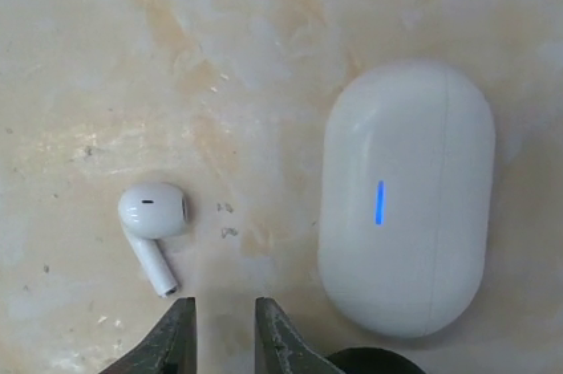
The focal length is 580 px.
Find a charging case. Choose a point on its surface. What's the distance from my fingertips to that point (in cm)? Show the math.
Where the fingertips would meet: at (225, 312), depth: about 14.9 cm
Charging case: at (410, 126), depth: about 12.9 cm
Forward = object depth - fingertip depth = 12.9 - 14.9 = -2.0 cm
Right of the fingertips: about 4.2 cm
Down from the fingertips: about -4.4 cm
Straight-line distance = sqrt(forward^2 + right^2 + down^2) = sqrt((-2.0)^2 + 4.2^2 + (-4.4)^2) = 6.4 cm
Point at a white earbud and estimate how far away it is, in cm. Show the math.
Location: (152, 203)
Edges: (153, 183), (153, 285)
Size in the image = 285 - 183 = 102 px
Actual size: about 2.8 cm
Depth = focal length * actual size / size in the image = 580 * 2.8 / 102 = 15.9 cm
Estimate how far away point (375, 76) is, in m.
0.134
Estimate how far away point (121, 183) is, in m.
0.160
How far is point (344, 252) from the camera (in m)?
0.137
